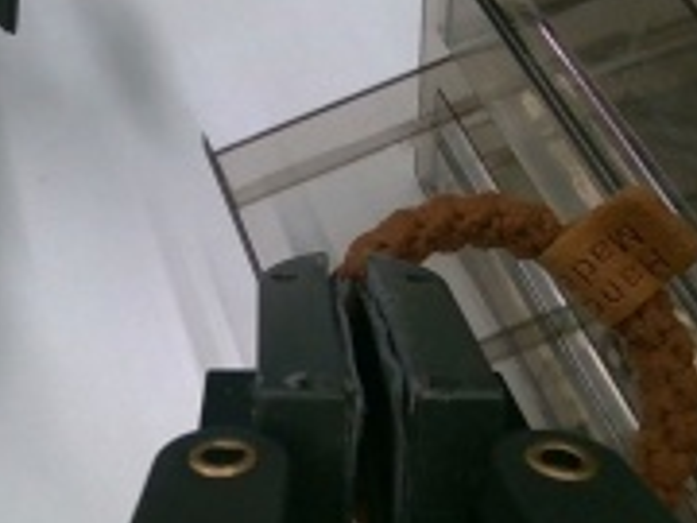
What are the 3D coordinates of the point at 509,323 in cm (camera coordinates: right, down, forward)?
(4.6, 1.8, 25.0)

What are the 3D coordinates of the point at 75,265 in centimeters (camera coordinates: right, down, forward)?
(-9.4, 0.1, 28.2)

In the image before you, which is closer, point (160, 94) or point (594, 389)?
point (594, 389)

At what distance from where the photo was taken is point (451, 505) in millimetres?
76

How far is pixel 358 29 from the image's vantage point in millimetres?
328

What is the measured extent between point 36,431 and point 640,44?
215mm

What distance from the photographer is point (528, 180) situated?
0.21 m

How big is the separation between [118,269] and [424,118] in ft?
0.38

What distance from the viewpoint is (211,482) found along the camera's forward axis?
6.5cm

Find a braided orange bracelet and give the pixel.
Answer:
(617,319)

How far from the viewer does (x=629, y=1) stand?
23.8 centimetres

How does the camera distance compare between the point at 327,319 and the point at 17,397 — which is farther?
the point at 17,397

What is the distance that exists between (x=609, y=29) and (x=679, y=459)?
0.18 meters

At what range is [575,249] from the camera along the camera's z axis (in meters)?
0.09

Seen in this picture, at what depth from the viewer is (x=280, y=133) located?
0.741 ft

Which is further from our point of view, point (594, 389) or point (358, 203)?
point (358, 203)

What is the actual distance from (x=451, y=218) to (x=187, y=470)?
4.5 cm

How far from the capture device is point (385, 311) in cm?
8.9
